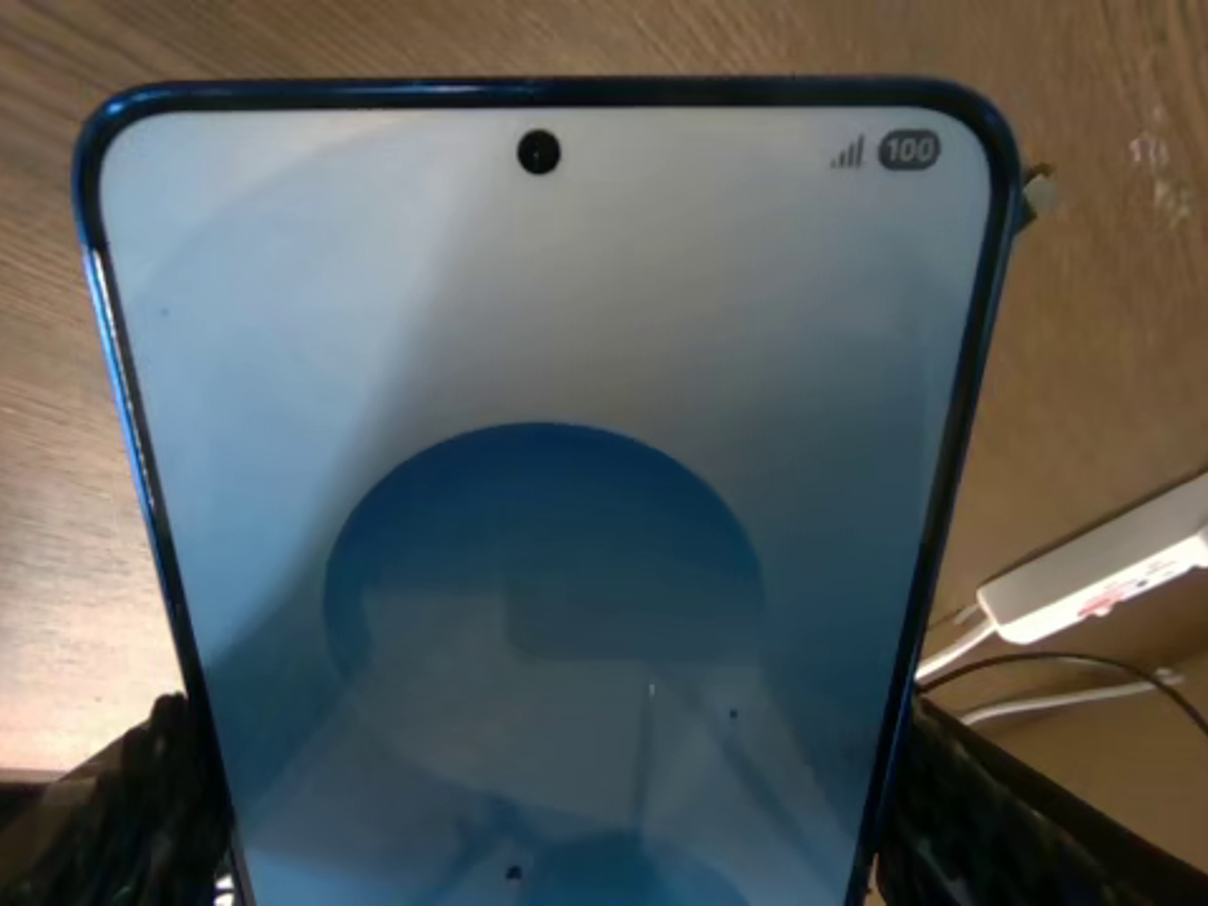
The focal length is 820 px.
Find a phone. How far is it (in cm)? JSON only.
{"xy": [544, 330], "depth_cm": 7.0}
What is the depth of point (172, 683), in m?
0.325
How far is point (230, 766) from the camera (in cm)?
8.8
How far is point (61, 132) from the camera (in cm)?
15.2
